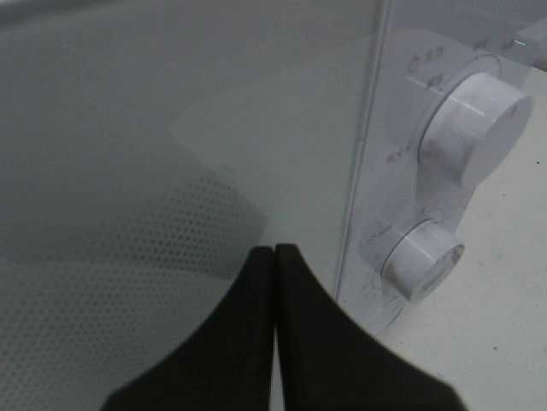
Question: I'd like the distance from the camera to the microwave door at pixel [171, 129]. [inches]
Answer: 3.3 inches

